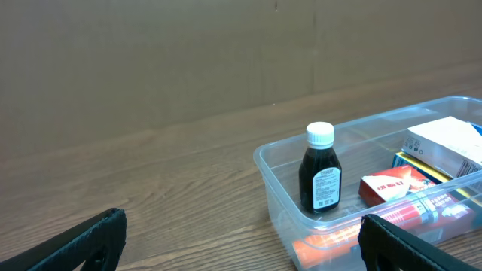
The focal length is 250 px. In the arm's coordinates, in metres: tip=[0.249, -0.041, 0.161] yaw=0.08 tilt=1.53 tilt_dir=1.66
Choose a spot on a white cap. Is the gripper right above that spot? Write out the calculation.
White cap: pixel (320, 130)
Going straight down, the gripper lands: below the picture
Offset right in the picture ≈ 0.081 m
Offset up in the picture ≈ 0.171 m
Picture right, in the arm's axes = (cos(yaw), sin(yaw)) = (cos(0.08), sin(0.08)) = (0.997, 0.080)
Picture up, in the arm's axes = (-sin(yaw), cos(yaw)) = (-0.080, 0.997)
Move = offset right × picture right + offset up × picture up = 0.081 × (0.997, 0.080) + 0.171 × (-0.080, 0.997) = (0.067, 0.177) m
Goal = tip + move = (0.249, -0.041) + (0.067, 0.177) = (0.316, 0.136) m
Distance to move = √(0.067² + 0.177²) = 0.189 m
Lined up (within 0.02 m)? 0.189 ≥ 0.02, so no
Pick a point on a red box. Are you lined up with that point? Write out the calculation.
Red box: pixel (397, 181)
Going straight down, the gripper lands: below the picture
Offset right in the picture ≈ 0.178 m
Offset up in the picture ≈ 0.168 m
Picture right, in the arm's axes = (cos(yaw), sin(yaw)) = (cos(0.08), sin(0.08)) = (0.997, 0.080)
Picture up, in the arm's axes = (-sin(yaw), cos(yaw)) = (-0.080, 0.997)
Move = offset right × picture right + offset up × picture up = 0.178 × (0.997, 0.080) + 0.168 × (-0.080, 0.997) = (0.164, 0.182) m
Goal = tip + move = (0.249, -0.041) + (0.164, 0.182) = (0.413, 0.141) m
Distance to move = √(0.164² + 0.182²) = 0.245 m
Lined up (within 0.02 m)? 0.245 ≥ 0.02, so no
